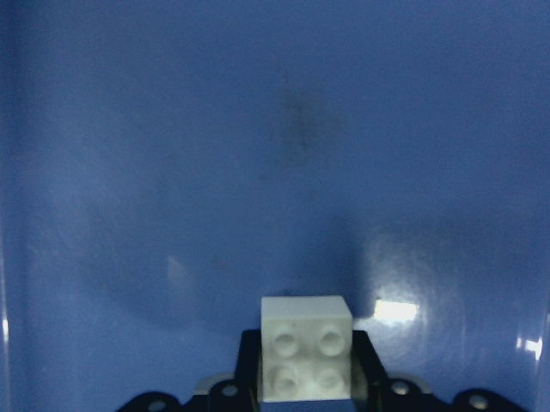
Query: on the wrist cam picture how far up or down is the block located at column 306, row 330 from where the fingers aim
Give it in centimetres. Use a full sentence.
Result: Looking through the wrist camera, the vertical separation between the gripper's forward line and the block located at column 306, row 330 is 1.8 cm up.
